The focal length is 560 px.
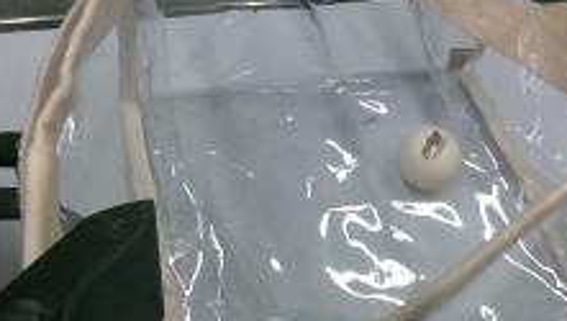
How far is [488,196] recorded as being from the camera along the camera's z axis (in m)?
0.360

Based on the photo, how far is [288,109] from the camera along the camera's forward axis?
382mm

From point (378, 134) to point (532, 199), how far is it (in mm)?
112

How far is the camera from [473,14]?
27.3 centimetres

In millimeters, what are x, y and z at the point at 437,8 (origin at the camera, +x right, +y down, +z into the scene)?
(78, -76, 283)

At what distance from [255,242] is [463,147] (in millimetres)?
162

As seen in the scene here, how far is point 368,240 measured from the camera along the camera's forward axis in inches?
13.10

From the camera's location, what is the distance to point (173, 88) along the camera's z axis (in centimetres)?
37.6

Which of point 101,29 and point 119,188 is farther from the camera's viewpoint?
point 119,188

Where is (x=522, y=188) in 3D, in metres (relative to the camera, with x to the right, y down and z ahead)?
(0.162, 0.019, 0.366)

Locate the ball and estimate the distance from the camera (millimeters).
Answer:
(427,157), 367 millimeters

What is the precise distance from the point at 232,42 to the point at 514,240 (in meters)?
0.302

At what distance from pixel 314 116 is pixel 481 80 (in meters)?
0.133

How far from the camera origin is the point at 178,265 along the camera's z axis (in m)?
0.311

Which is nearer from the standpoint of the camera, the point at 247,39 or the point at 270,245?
the point at 270,245

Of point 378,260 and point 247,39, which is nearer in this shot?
point 378,260

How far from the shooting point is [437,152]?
37.0 centimetres

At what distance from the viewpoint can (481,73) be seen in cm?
41.4
